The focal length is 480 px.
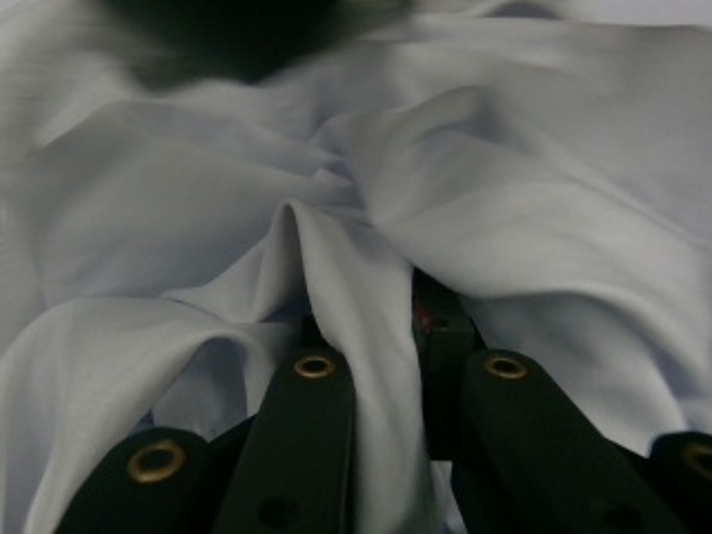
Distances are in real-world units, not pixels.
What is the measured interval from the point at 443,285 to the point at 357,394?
0.126ft

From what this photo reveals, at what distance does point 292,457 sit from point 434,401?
33 millimetres

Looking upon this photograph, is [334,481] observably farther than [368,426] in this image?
No

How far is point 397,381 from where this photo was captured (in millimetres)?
81

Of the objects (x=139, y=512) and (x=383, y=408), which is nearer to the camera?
(x=139, y=512)

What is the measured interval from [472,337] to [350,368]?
2.2cm

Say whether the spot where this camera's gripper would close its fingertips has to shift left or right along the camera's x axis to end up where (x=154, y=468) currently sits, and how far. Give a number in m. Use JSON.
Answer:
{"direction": "left", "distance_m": 0.029}

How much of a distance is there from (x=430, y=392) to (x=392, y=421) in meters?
0.01

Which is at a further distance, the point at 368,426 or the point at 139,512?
the point at 368,426

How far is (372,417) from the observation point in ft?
0.25

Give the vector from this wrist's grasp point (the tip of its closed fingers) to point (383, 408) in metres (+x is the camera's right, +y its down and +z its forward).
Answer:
(0.000, 0.020, -0.035)

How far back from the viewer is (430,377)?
8.4cm

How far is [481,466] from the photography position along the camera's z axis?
6.7cm

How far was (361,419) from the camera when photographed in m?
0.07

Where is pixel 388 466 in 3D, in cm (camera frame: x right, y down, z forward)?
(0.5, 3.0, 7.3)

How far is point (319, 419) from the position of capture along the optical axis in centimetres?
6.5

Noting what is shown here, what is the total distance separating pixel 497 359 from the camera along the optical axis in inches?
3.15

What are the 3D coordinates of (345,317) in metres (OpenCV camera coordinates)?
(-0.002, 0.009, 0.084)

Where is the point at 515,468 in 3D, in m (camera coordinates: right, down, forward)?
(0.019, 0.024, 0.059)

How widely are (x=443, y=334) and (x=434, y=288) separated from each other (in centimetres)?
2.1

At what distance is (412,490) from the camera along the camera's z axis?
7.3 cm

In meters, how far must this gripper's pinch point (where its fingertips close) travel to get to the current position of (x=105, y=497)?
0.07

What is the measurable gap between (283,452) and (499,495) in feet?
0.09

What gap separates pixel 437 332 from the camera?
0.08 meters
